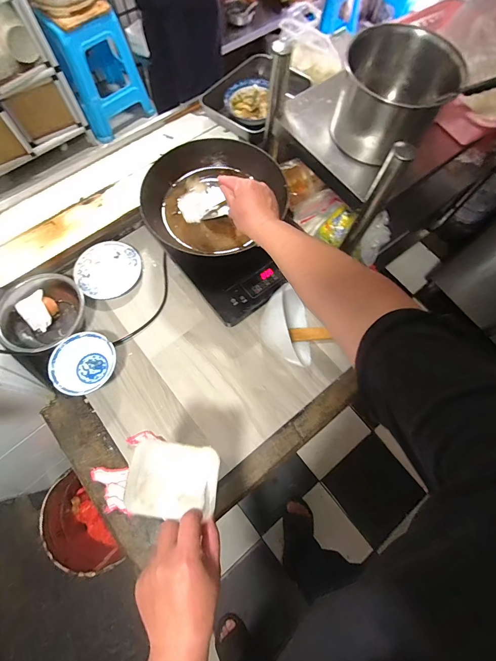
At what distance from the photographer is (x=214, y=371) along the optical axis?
2.253 ft

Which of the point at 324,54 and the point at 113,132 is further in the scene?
the point at 113,132

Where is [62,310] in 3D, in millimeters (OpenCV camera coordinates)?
(-427, -47, 732)

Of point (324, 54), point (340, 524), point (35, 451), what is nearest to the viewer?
point (324, 54)

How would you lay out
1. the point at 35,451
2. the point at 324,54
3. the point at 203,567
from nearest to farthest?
the point at 203,567
the point at 324,54
the point at 35,451

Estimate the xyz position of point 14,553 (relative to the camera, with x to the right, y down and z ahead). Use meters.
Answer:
(-0.799, 0.766, 1.091)

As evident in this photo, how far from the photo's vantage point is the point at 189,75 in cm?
109.9

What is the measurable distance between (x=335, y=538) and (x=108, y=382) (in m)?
1.025

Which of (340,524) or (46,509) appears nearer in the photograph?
(46,509)

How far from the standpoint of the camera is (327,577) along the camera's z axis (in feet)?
3.640

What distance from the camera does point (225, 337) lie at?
71.8 centimetres

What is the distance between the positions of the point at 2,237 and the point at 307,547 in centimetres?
133.4

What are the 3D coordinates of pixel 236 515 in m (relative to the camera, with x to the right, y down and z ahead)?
(-0.045, 0.697, 1.196)

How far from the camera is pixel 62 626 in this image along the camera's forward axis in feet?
3.409

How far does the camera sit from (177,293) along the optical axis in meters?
0.748

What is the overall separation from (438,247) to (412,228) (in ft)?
0.887

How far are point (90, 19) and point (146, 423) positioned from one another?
67.05 inches

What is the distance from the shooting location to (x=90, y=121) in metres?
1.596

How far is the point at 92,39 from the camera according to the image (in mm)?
1418

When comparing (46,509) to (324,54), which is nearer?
(324,54)

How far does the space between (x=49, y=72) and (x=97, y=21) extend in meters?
0.308

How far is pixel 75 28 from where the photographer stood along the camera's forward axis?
4.358ft

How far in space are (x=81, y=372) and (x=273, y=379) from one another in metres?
0.401
